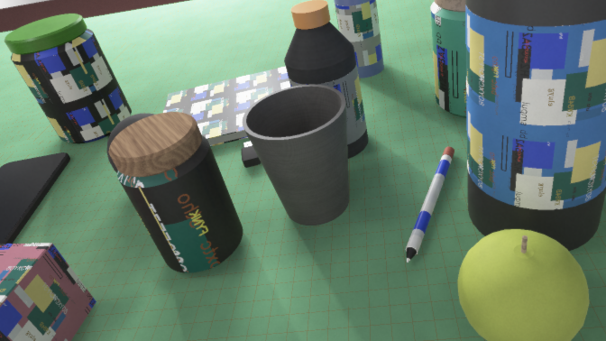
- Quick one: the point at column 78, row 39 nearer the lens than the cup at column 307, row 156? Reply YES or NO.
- NO
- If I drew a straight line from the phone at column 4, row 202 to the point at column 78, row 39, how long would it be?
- 17.9 cm
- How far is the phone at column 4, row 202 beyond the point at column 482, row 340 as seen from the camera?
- 21.2 cm
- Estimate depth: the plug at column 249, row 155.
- 44.1 cm
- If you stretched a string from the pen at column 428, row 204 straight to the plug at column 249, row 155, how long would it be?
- 18.1 cm
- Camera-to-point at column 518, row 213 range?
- 27.8 cm
